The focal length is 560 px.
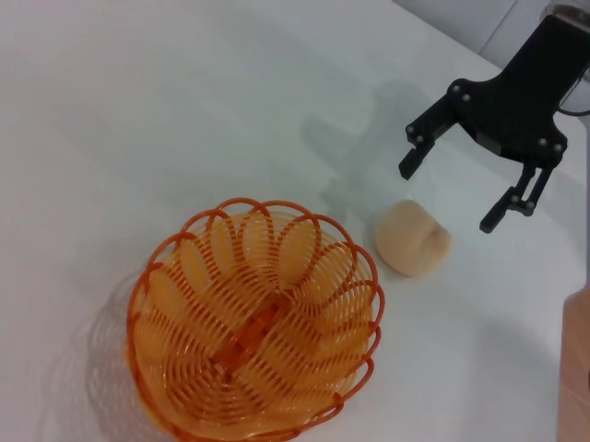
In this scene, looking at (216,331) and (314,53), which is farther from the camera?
(314,53)

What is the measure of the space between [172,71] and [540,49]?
30.1cm

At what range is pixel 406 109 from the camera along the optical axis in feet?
2.084

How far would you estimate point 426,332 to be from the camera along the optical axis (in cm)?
41.9

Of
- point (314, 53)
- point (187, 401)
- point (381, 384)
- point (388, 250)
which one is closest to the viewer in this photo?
point (187, 401)

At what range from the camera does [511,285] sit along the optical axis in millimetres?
498

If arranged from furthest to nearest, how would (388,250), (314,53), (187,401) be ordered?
1. (314,53)
2. (388,250)
3. (187,401)

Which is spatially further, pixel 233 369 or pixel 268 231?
pixel 268 231

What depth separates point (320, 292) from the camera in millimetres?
379

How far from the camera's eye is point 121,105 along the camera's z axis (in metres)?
0.449

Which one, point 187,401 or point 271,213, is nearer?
point 187,401

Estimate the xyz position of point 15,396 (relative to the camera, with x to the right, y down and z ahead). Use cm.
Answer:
(-13.4, 8.5, 27.8)

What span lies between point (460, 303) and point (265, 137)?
8.52 inches

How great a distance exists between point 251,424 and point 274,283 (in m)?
0.104

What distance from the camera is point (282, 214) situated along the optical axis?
1.280 feet

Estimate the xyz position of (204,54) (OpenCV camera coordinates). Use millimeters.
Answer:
(-82, -163, 544)

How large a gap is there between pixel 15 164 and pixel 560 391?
0.441 meters

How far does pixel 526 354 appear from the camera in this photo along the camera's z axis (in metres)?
0.447

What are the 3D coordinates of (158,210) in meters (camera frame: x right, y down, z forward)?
(-0.091, -0.009, 0.393)

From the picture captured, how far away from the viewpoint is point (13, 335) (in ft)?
0.976

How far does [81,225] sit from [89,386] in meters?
0.109

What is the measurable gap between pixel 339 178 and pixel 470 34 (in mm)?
471

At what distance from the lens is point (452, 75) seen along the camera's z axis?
0.748 m
